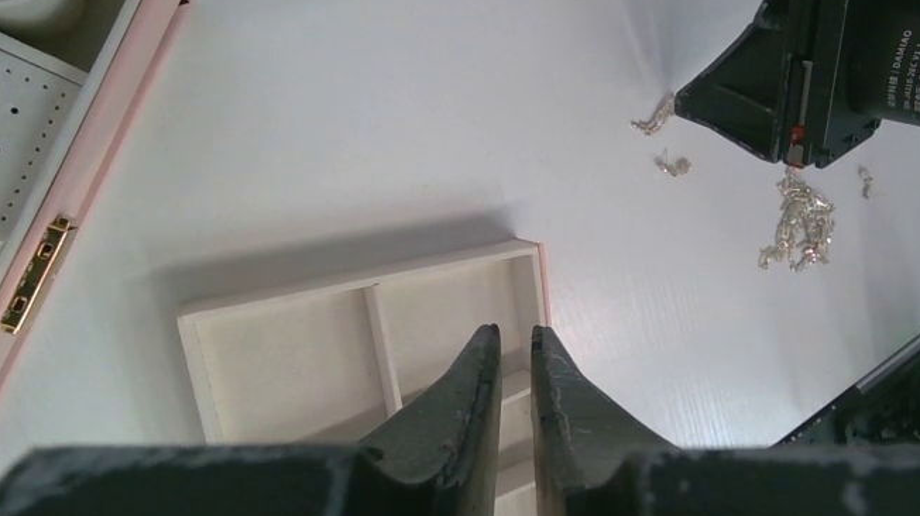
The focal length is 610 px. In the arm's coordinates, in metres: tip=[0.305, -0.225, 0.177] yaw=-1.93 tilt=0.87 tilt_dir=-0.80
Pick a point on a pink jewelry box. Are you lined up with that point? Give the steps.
Pink jewelry box: at (79, 74)
Spot straight below the gripper: (368, 268)
Offset right in the image ≈ -0.098 m
Offset up in the image ≈ 0.071 m
Image right, in the arm's axes = (cos(yaw), sin(yaw)) = (cos(-1.93), sin(-1.93)) = (-0.352, -0.936)
Image up, in the arm's axes = (-sin(yaw), cos(yaw)) = (0.936, -0.352)
Move = offset right × image right + offset up × image up = -0.098 × (-0.352, -0.936) + 0.071 × (0.936, -0.352) = (0.101, 0.067) m
Goal = tip + move = (0.305, -0.225) + (0.101, 0.067) = (0.406, -0.158) m
Length of the move = √(0.101² + 0.067²) = 0.121 m
Lined up (within 0.02 m)? 0.121 ≥ 0.02, so no
